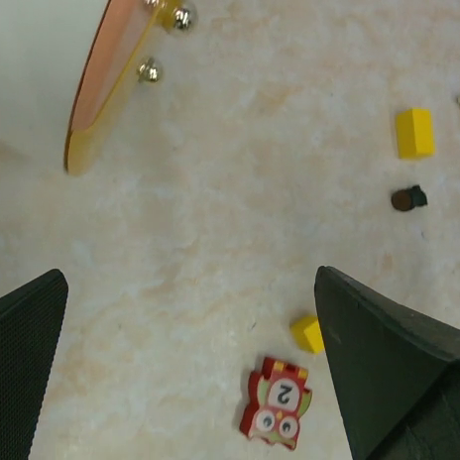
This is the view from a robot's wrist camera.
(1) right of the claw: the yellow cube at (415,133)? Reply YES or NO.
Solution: YES.
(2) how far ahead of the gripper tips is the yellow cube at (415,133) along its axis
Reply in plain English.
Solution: Looking down the gripper's axis, the fingertips are behind the yellow cube at (415,133) by 0.279 meters.
